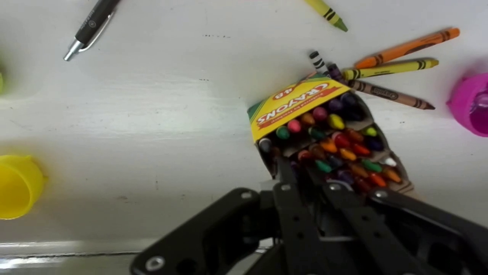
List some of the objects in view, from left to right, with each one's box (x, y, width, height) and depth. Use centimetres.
yellow plastic cup: [0, 155, 45, 64], 27.8 cm
black pen: [64, 0, 56, 61], 22.6 cm
red crayon: [287, 119, 15, 14], 17.9 cm
orange crayon: [300, 113, 15, 13], 17.8 cm
red crayon: [312, 107, 15, 14], 17.6 cm
orange crayon: [319, 138, 18, 15], 16.9 cm
yellow crayon: [327, 114, 18, 16], 17.1 cm
red crayon: [332, 132, 18, 16], 16.7 cm
orange crayon: [339, 148, 18, 13], 16.5 cm
yellow crayon: [343, 59, 96, 21], 25.4 cm
brown crayon: [348, 80, 87, 30], 26.3 cm
orange crayon: [348, 163, 21, 15], 16.4 cm
red crayon: [351, 143, 20, 13], 16.5 cm
orange crayon: [355, 28, 105, 41], 25.0 cm
orange crayon: [368, 172, 19, 15], 16.1 cm
orange crayon: [382, 167, 19, 16], 16.0 cm
pink plastic cup: [446, 73, 42, 64], 25.0 cm

